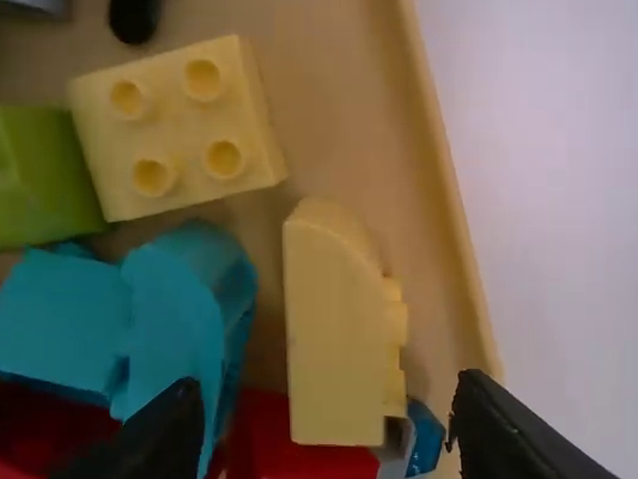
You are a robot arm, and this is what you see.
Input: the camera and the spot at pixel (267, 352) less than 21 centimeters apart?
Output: yep
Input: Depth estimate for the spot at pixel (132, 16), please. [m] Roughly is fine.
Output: The spot at pixel (132, 16) sits about 0.11 meters away.
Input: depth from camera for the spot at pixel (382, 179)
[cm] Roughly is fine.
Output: It's about 12 centimeters away.
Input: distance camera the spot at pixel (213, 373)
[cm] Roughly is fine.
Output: Approximately 10 centimeters.
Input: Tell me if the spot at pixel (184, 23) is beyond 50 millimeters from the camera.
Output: yep
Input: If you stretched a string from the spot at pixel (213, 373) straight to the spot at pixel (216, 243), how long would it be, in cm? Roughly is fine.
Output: approx 3 centimeters
